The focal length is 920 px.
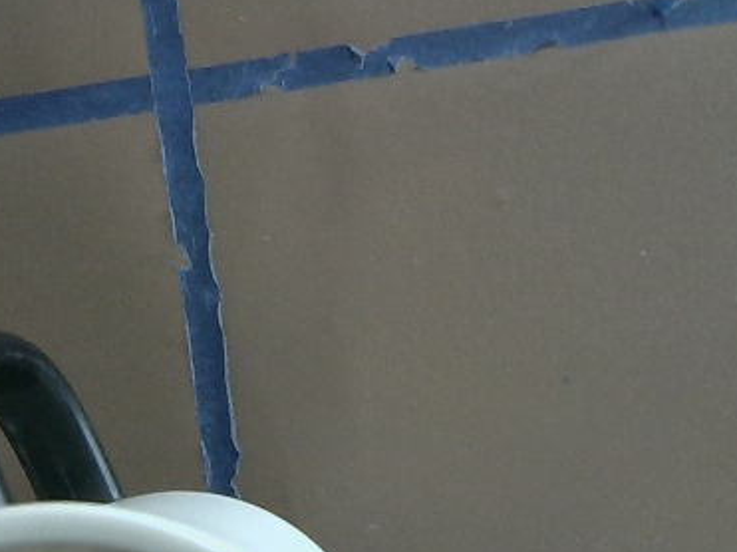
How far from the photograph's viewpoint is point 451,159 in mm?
238

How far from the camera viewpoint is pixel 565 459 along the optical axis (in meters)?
0.24

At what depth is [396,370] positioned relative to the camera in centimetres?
23.6

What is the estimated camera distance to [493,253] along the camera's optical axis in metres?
0.24

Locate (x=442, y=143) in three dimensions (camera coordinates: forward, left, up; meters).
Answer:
(0.238, -0.019, 0.034)

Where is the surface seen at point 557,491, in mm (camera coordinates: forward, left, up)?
(236, -47, -54)

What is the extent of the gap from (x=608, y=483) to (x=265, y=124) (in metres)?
0.13

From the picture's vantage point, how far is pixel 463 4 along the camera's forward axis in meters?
0.24

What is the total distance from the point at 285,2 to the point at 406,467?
124 millimetres

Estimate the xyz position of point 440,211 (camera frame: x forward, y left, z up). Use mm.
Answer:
(237, -18, 17)

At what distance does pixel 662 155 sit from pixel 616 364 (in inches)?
2.14

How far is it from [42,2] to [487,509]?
174 millimetres

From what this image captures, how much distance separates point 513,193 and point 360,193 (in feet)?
0.13

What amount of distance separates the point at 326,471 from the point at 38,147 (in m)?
0.11

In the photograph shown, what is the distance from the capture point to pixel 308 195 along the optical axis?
23.7cm

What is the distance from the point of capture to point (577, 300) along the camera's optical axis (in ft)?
0.78

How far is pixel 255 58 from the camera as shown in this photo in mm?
237

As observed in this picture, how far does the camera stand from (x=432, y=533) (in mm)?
235
